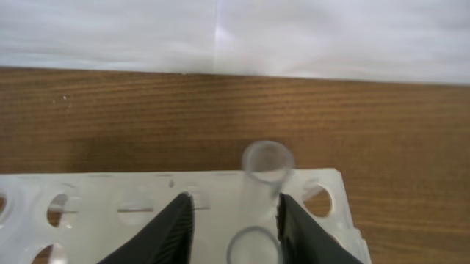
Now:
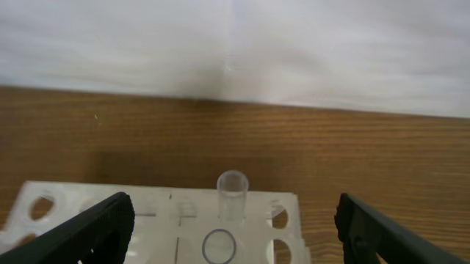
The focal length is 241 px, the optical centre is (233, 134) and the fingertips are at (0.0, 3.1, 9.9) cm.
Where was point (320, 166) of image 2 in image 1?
[335, 146]
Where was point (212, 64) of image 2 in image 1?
[201, 25]
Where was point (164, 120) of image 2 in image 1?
[147, 98]
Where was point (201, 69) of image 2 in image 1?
[188, 33]
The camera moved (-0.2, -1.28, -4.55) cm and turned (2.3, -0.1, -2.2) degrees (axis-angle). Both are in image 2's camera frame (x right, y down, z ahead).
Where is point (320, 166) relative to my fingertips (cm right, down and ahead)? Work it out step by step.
In image 1: (335, 146)
Lens distortion: small
Corrected for the turn = (335, 146) rotated by (-2.3, 0.1, 2.2) degrees = (335, 160)
Shift in x = 335 - 320 = 15 px
Pixels from centre = 335 - 233 = 102 px
Depth = (focal length × move right - pixels from centre × move ahead) / shift = (241 × (-0.2) - 102 × (-4.55)) / 15 = (-48.2 - (-464.1)) / 15 = 415.9 / 15 = 27.7 cm
Right of the camera = (x - centre x) × depth / focal length = (320 - 233) × 27.7 / 241 = 10.0 cm
Down from the camera = (y - centre y) × depth / focal length = (166 - 134) × 27.7 / 241 = 3.7 cm
Offset = (right, down, depth) - fingertips = (10.0, 3.7, 27.7) - (0.0, 3.1, 9.9) = (10.0, 0.6, 17.8) cm
If I closed now, would that point be between the fingertips? no
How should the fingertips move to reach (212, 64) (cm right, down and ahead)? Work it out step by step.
In image 1: (201, 25)
Lens distortion: small
Corrected for the turn = (201, 25) rotated by (-2.3, 0.1, 2.2) degrees = (206, 35)
Shift in y = 35 - 64 = -29 px
Pixels from centre = 35 - 134 = -99 px
Depth = (focal length × move down - pixels from centre × move ahead) / shift = (241 × (-1.28) - (-99) × (-4.55)) / (-29) = (-308.48 - 450.45) / (-29) = -758.93 / (-29) = 26.2 cm
Right of the camera = (x - centre x) × depth / focal length = (212 - 233) × 26.2 / 241 = -2.3 cm
Down from the camera = (y - centre y) × depth / focal length = (64 - 134) × 26.2 / 241 = -7.6 cm
Offset = (right, down, depth) - fingertips = (-2.3, -7.6, 26.2) - (0.0, 3.1, 9.9) = (-2.3, -10.7, 16.3) cm
If I closed now, would that point be between the fingertips? no
